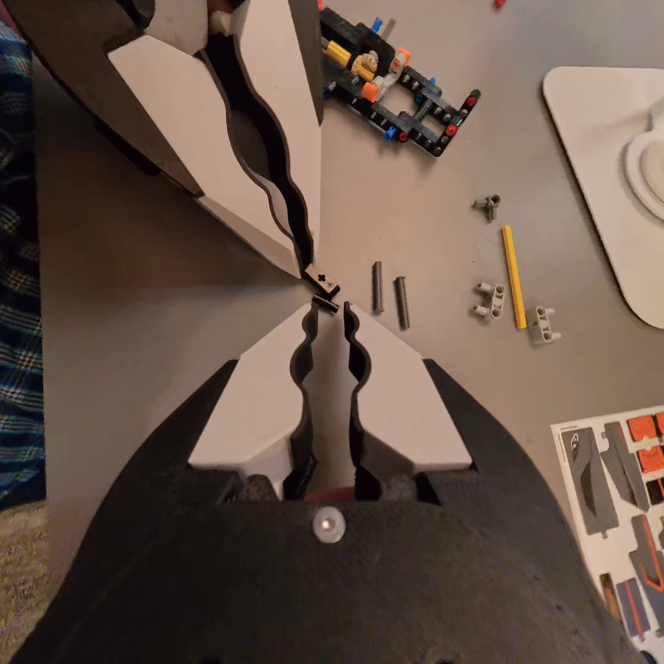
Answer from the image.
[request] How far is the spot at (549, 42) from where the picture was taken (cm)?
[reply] Estimated at 24.4 centimetres.
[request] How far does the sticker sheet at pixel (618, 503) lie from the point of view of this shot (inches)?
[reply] The sticker sheet at pixel (618, 503) sits about 6.6 inches away.
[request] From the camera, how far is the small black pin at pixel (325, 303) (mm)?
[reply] It's roughly 159 millimetres from the lens.
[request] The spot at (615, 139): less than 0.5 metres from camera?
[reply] Yep.
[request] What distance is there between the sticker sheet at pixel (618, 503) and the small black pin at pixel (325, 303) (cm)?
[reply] Somewhere around 21.2 centimetres.
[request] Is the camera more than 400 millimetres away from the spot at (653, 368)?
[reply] Nope.
